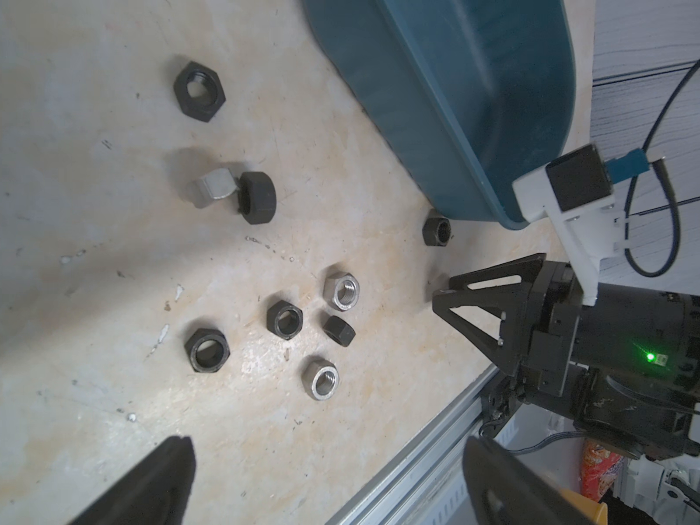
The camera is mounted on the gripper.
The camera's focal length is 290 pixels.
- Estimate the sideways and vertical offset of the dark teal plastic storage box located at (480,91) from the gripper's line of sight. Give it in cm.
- right 15.2 cm, up 10.9 cm
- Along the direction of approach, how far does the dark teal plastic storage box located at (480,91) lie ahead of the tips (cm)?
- about 25.9 cm
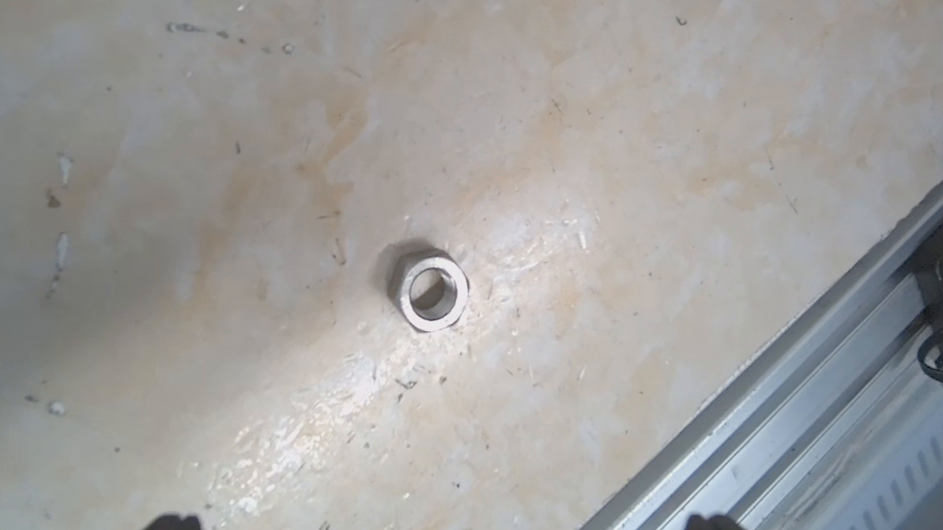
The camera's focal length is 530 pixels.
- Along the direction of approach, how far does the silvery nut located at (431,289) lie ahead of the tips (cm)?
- about 8.8 cm
